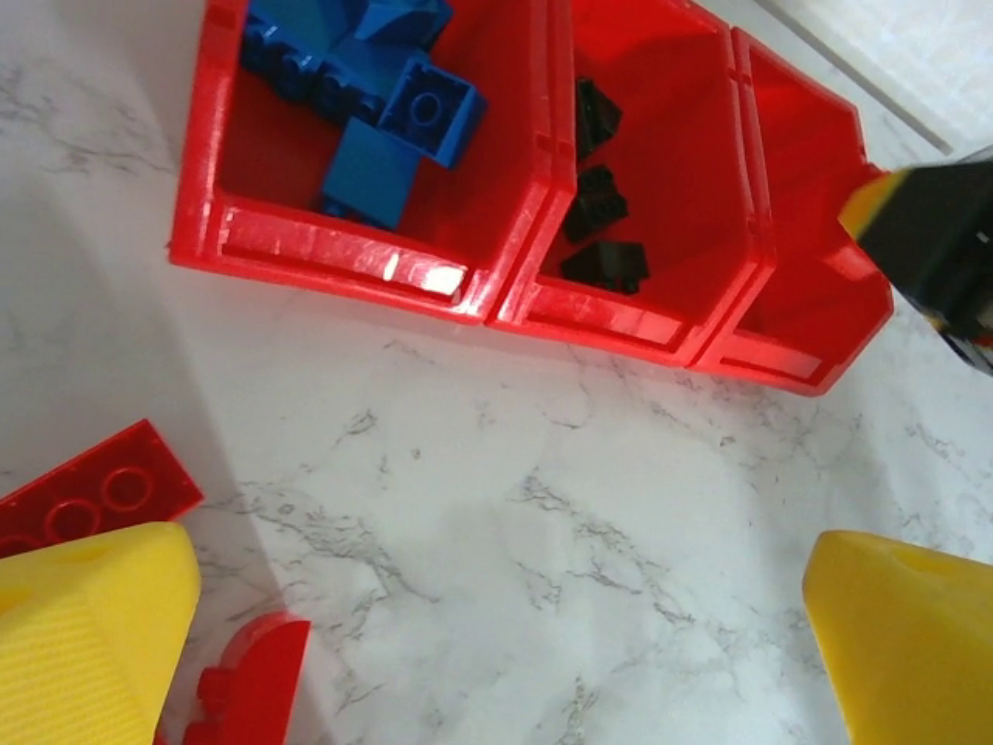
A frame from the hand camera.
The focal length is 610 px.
Which is in closer range of the fingertips, the red lego at pixel (245, 694) or the blue plastic brick at pixel (432, 112)? the red lego
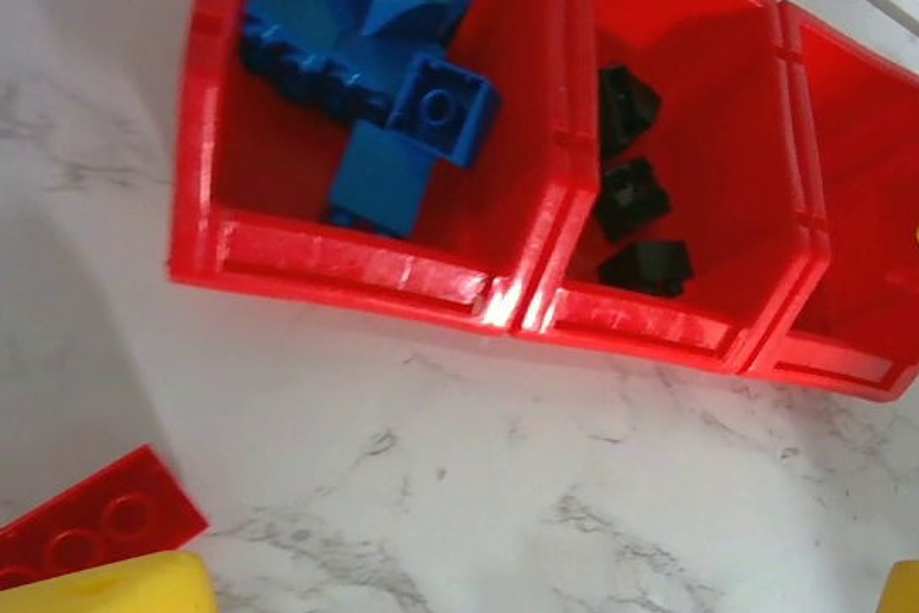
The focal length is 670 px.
Which is in closer range of the fingertips, the red lego at pixel (129, 510) or the blue plastic brick at pixel (445, 107)? the red lego
